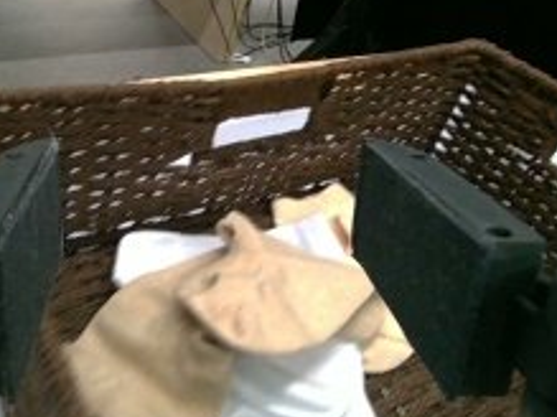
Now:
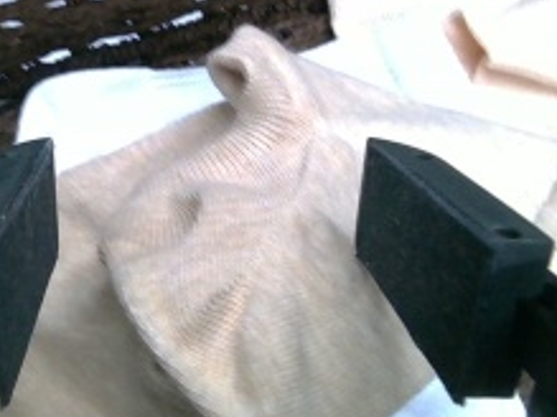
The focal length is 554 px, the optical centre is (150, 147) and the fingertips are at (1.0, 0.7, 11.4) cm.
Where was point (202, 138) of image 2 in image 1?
[211, 262]
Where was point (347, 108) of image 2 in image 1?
[280, 251]
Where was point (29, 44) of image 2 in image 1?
[118, 215]
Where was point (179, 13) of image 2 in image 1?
[193, 208]
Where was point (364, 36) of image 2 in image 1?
[290, 227]
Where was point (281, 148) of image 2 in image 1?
[249, 263]
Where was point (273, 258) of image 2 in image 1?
[248, 296]
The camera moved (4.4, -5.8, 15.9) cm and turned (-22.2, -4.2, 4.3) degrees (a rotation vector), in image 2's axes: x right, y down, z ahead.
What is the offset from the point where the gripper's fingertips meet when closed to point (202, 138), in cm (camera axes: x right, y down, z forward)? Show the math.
Same point in image 1: (211, 262)
Lens distortion: small
Corrected for the turn = (211, 262) rotated by (22.2, 4.2, -4.3) degrees = (253, 38)
Shift in y = 38 − 138 = -100 px
Pixels from centre = 38 − 147 = -109 px
Depth = (focal length × move down − pixels from centre × move ahead) ÷ shift = (554 × (-5.8) − (-109) × 15.9) ÷ (-100) = (-3213.2 − (-1733.1)) ÷ (-100) = -1480.1 ÷ (-100) = 14.8 cm
Right of the camera = (x − centre x) × depth ÷ focal length = (202 − 150) × 14.8 ÷ 554 = 1.4 cm
Down from the camera = (y − centre y) × depth ÷ focal length = (138 − 147) × 14.8 ÷ 554 = -0.2 cm
Offset = (right, down, depth) − fingertips = (1.4, -0.2, 14.8) − (1.0, 0.7, 11.4) = (0.4, -0.9, 3.4) cm
Between the fingers? no
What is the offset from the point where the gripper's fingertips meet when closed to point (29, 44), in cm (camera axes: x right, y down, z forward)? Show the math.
Same point in image 1: (118, 215)
Lens distortion: small
Corrected for the turn = (118, 215) rotated by (22.2, 4.2, -4.3) degrees = (156, -3)
Shift in x = 156 − 29 = 127 px
Pixels from centre = 156 − 150 = 6 px
Depth = (focal length × move right − pixels from centre × move ahead) ÷ shift = (554 × 4.4 − 6 × 15.9) ÷ 127 = (2437.6 − 95.4) ÷ 127 = 2342.2 ÷ 127 = 18.4 cm
Right of the camera = (x − centre x) × depth ÷ focal length = (29 − 150) × 18.4 ÷ 554 = -4.0 cm
Down from the camera = (y − centre y) × depth ÷ focal length = (44 − 147) × 18.4 ÷ 554 = -3.4 cm
Offset = (right, down, depth) − fingertips = (-4.0, -3.4, 18.4) − (1.0, 0.7, 11.4) = (-5.0, -4.1, 7.0) cm
Between the fingers? no
